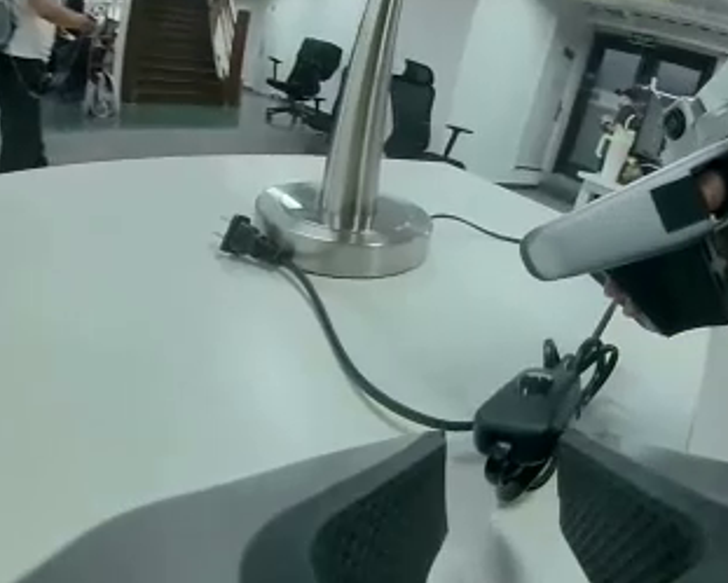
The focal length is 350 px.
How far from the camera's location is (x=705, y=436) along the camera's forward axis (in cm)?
95.8

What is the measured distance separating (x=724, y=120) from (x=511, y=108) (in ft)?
13.41

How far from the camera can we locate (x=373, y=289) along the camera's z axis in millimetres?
254

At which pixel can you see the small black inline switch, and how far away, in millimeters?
[532,415], 99 millimeters

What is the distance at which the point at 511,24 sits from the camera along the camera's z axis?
2793 millimetres

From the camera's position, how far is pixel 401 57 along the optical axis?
3.21 m

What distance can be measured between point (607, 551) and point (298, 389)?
144 millimetres

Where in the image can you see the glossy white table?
(10, 375)

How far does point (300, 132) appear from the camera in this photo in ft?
11.93

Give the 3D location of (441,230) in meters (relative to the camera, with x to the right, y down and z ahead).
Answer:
(0.079, -0.065, 0.366)

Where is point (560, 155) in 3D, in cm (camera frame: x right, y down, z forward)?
(242.3, -178.3, 383.2)

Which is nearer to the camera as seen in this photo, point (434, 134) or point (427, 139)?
point (427, 139)

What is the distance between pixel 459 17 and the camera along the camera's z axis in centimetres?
266.7

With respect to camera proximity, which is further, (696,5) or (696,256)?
(696,5)

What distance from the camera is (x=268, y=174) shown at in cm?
45.8

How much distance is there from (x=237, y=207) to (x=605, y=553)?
14.70 inches

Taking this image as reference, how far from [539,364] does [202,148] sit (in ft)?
12.00

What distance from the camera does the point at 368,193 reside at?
0.29m
